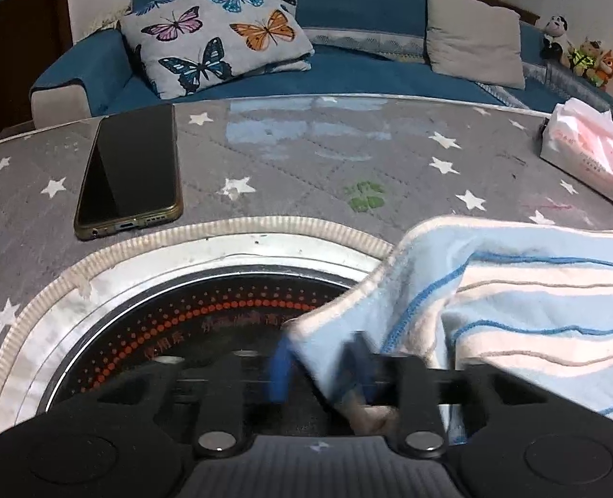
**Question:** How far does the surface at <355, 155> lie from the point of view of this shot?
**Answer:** approx. 0.284 m

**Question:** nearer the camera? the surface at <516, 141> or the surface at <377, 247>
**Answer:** the surface at <377, 247>

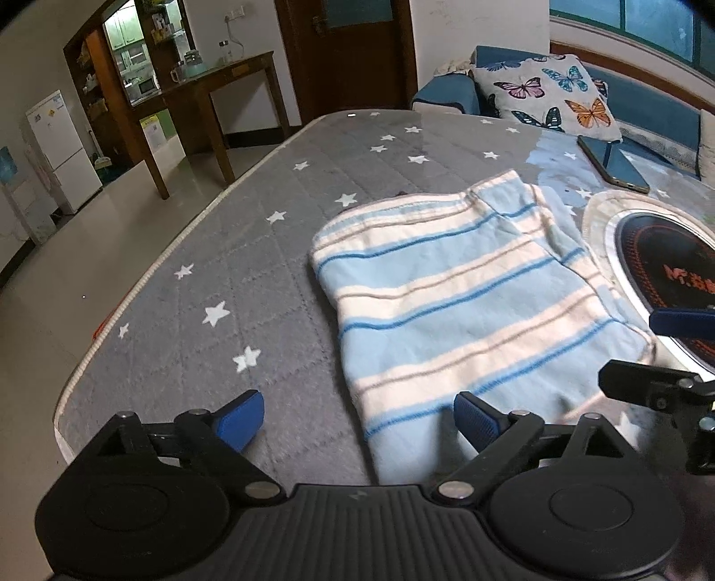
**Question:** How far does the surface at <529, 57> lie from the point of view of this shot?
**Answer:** approx. 1.153 m

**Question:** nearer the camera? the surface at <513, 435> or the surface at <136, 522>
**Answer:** the surface at <136, 522>

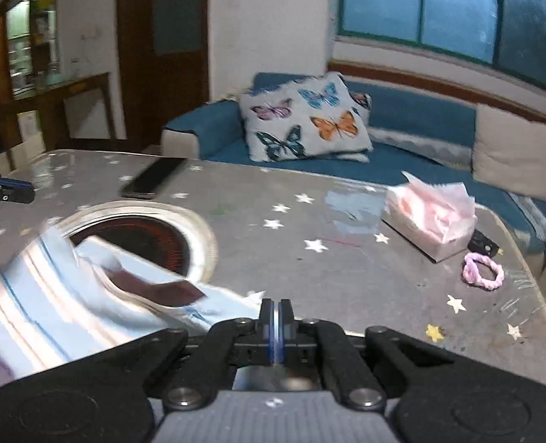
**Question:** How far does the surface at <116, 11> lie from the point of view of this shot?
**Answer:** approx. 1.830 m

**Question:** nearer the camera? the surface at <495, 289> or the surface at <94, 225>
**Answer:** the surface at <495, 289>

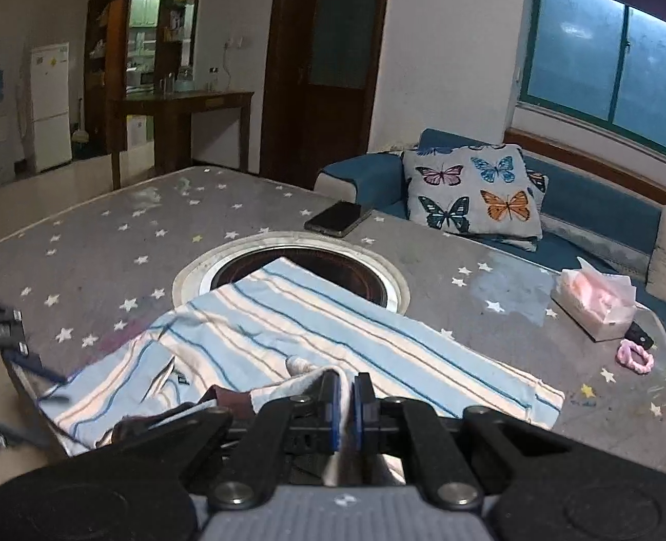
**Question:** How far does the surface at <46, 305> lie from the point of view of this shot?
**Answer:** approx. 0.414 m

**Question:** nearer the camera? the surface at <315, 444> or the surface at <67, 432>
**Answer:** the surface at <315, 444>

